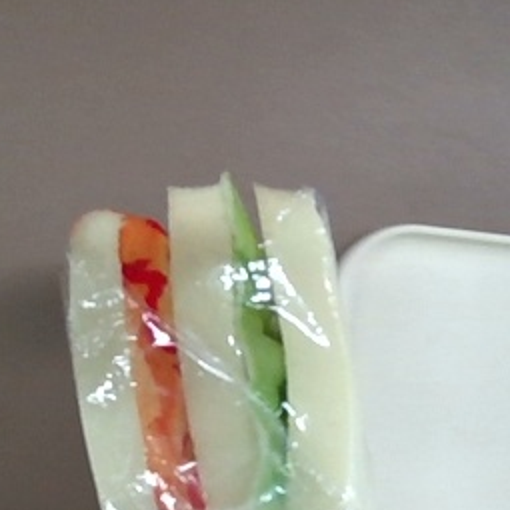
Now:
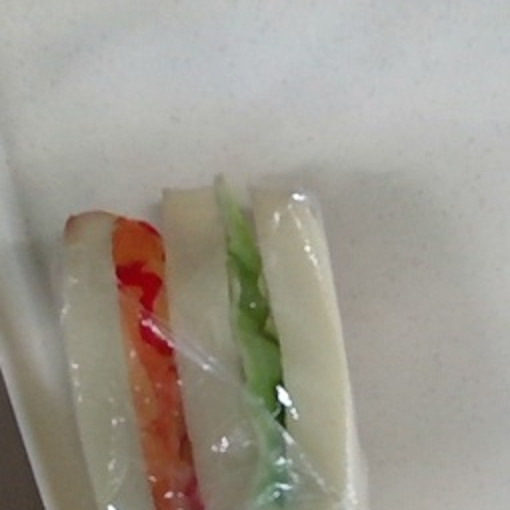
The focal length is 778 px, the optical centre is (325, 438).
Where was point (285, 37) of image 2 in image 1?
[495, 316]
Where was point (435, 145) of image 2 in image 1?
out of view
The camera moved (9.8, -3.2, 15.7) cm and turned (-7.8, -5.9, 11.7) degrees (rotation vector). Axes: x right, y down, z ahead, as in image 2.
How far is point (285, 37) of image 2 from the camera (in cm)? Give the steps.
Match in image 1: (495, 316)
Lens distortion: small
Without the rotation = (495, 316) rotated by (7.8, 5.9, -11.7) degrees = (547, 157)
Shift in x = 547 − 285 = 262 px
Pixels from centre = 547 − 325 = 222 px
Depth = (focal length × move right − pixels from centre × move ahead) / shift = (778 × 9.8 − 222 × 15.7) / 262 = (7624.4 − 3485.4) / 262 = 4139 / 262 = 15.8 cm
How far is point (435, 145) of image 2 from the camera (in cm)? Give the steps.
Match in image 1: out of view, so can't triangulate
Estimated depth ≈ 16.5 cm
